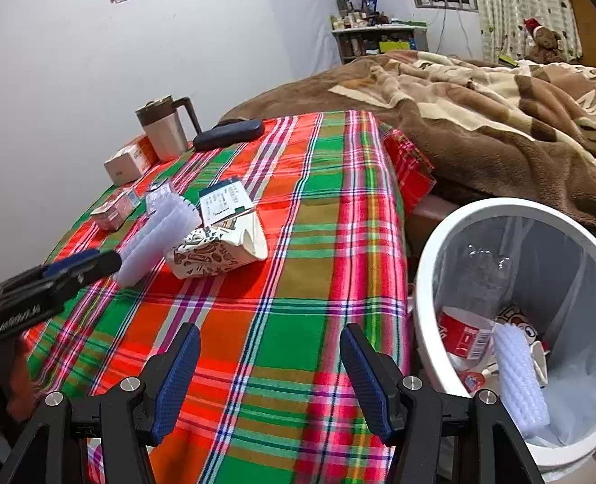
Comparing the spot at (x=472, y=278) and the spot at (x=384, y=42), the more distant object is the spot at (x=384, y=42).
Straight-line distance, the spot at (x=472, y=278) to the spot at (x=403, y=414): 20.8 cm.
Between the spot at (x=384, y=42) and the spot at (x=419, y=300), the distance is 240.0 cm.
